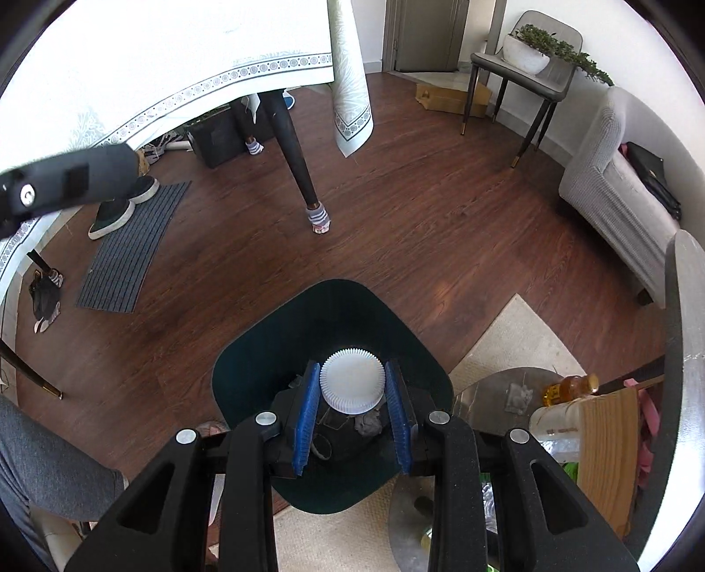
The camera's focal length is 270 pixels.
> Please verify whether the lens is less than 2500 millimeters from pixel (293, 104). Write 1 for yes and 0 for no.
1
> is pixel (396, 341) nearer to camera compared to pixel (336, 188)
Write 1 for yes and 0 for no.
1
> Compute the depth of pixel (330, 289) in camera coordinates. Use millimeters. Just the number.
328
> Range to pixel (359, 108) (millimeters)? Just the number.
360
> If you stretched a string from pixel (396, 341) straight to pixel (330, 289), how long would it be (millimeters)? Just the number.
105
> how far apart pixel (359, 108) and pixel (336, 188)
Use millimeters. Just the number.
458
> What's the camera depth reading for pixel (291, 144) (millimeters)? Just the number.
480
